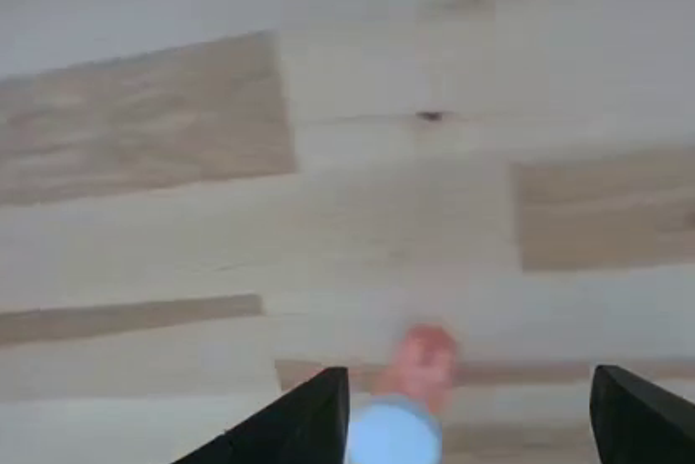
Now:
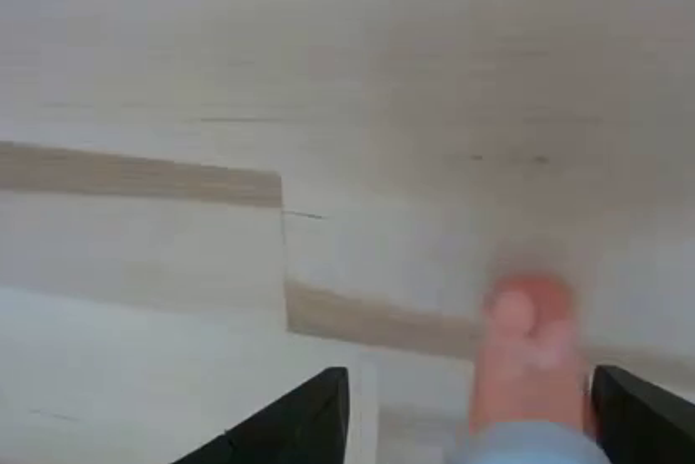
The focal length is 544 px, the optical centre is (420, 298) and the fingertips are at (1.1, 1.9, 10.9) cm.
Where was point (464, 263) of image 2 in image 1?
[381, 325]
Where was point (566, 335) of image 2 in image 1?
[447, 361]
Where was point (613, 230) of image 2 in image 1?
[459, 285]
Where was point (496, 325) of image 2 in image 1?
[403, 362]
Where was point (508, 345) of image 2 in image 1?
[410, 374]
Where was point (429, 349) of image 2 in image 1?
[374, 388]
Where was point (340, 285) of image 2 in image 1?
[310, 355]
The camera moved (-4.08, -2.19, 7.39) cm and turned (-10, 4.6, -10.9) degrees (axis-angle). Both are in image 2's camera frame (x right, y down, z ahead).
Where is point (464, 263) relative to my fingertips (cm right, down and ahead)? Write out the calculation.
Match in image 1: (381, 325)
Lens distortion: small
Without the rotation = (381, 325) rotated by (10, -4.6, 10.9) degrees = (341, 218)
Shift in x = 341 - 464 = -123 px
Pixels from centre = 341 - 420 = -79 px
Depth = (focal length * move right - pixels from centre * move ahead) / shift = (544 * (-4.08) - (-79) * 7.39) / (-123) = (-2219.52 - (-583.81)) / (-123) = -1635.71 / (-123) = 13.3 cm
Right of the camera = (x - centre x) * depth / focal length = (464 - 420) * 13.3 / 544 = 1.1 cm
Down from the camera = (y - centre y) * depth / focal length = (263 - 298) * 13.3 / 544 = -0.9 cm
Offset = (right, down, depth) - fingertips = (1.1, -0.9, 13.3) - (1.1, 1.9, 10.9) = (0.0, -2.8, 2.4) cm
Is that point where the fingertips would close? no
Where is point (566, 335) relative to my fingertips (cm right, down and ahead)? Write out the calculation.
Match in image 1: (447, 361)
Lens distortion: small
Without the rotation = (447, 361) rotated by (10, -4.6, 10.9) degrees = (400, 266)
Shift in x = 400 - 566 = -166 px
Pixels from centre = 400 - 420 = -20 px
Depth = (focal length * move right - pixels from centre * move ahead) / shift = (544 * (-4.08) - (-20) * 7.39) / (-166) = (-2219.52 - (-147.8)) / (-166) = -2071.72 / (-166) = 12.5 cm
Right of the camera = (x - centre x) * depth / focal length = (566 - 420) * 12.5 / 544 = 3.4 cm
Down from the camera = (y - centre y) * depth / focal length = (335 - 298) * 12.5 / 544 = 0.9 cm
Offset = (right, down, depth) - fingertips = (3.4, 0.9, 12.5) - (1.1, 1.9, 10.9) = (2.3, -1.0, 1.6) cm
Is that point where the fingertips would close? no
